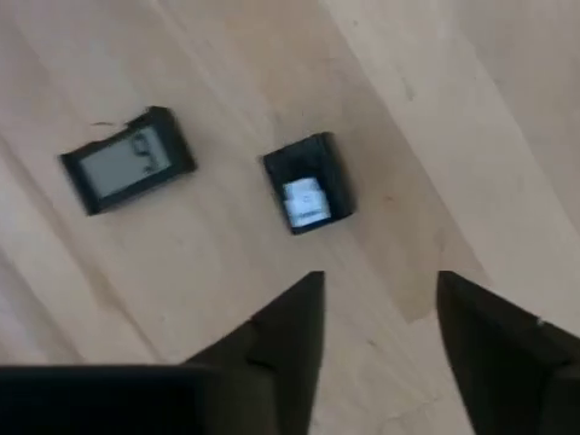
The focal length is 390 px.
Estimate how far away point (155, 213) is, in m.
0.216
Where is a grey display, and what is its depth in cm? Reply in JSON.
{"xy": [123, 163], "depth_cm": 19.9}
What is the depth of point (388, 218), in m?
0.198
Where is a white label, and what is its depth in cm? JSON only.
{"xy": [305, 187], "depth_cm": 16.7}
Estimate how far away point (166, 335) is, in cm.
23.1
